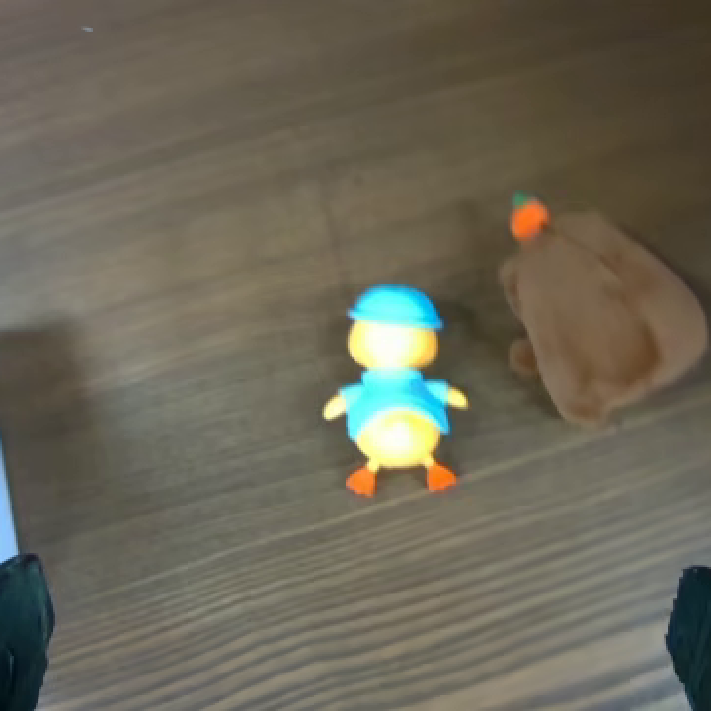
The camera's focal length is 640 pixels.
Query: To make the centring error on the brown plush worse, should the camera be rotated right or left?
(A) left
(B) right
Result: A
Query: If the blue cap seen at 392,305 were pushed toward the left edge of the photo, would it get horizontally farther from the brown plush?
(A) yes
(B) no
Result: A
